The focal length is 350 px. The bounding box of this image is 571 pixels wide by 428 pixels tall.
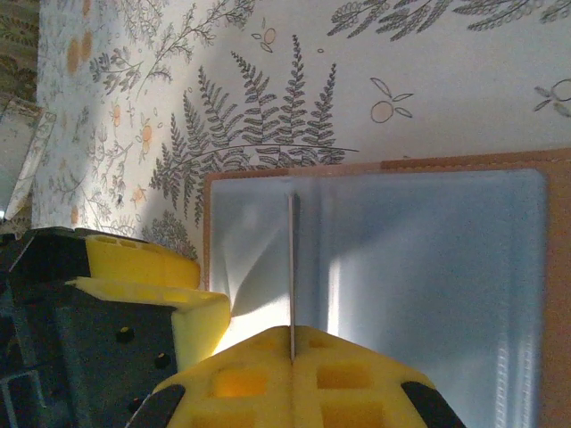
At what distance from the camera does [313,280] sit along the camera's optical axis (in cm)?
13.6

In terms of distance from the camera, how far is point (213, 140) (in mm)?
192

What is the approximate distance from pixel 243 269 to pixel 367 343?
0.067 m

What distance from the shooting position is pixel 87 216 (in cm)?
32.5

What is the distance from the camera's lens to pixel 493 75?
0.329ft

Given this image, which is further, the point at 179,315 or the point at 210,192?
the point at 210,192

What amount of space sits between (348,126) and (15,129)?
0.388 feet

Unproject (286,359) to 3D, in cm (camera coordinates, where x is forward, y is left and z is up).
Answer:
(7.3, 0.0, -3.1)

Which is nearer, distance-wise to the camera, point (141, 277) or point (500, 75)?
point (500, 75)

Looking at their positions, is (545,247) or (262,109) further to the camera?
(262,109)

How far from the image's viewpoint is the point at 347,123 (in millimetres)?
134

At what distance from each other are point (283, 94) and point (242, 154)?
0.037 m

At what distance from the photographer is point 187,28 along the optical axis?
0.687ft

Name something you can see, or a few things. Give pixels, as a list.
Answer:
- credit card (292, 267)

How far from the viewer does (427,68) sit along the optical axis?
4.45 inches

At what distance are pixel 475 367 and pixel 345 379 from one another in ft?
0.158

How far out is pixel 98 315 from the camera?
4.37 inches

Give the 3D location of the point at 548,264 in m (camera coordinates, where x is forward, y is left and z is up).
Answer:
(0.086, -0.065, -0.013)
